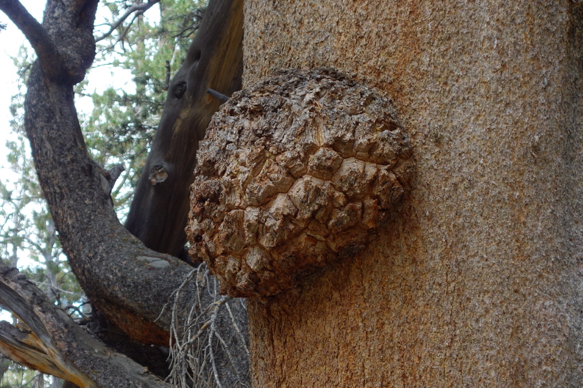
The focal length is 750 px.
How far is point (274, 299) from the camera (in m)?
1.299
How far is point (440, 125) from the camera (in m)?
1.200
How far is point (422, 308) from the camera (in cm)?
116.7
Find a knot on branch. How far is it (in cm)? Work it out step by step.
Pixel: (293, 179)
Edges: (210, 267), (379, 94)
Apparent size = sqrt((379 - 210)^2 + (267 - 94)^2) = 242 px
True size ≈ 39.0 cm
Distance = focal length * true size / apparent size = 750 * 39.0 / 242 = 120.9 cm
